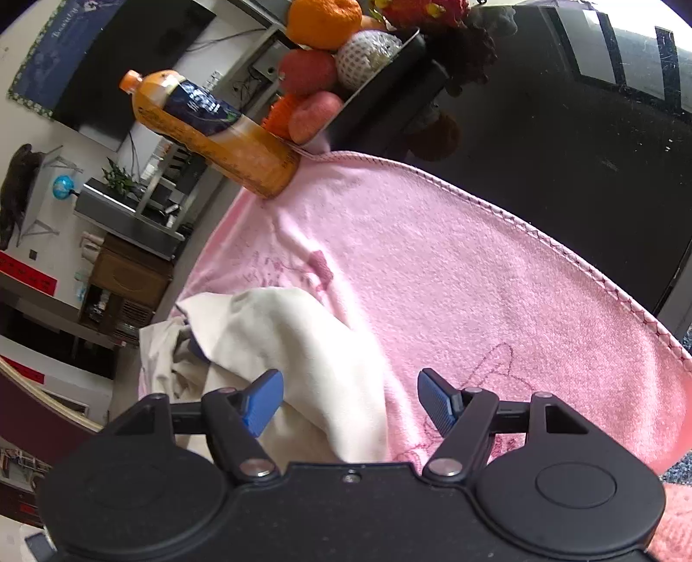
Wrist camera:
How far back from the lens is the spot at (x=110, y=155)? 66.2 in.
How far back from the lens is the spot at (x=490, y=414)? 3.1 in.
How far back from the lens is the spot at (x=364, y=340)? 9.2 in.
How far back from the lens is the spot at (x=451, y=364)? 7.4 in.
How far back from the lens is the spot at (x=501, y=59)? 9.9 in.
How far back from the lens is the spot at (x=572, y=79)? 7.3 in.
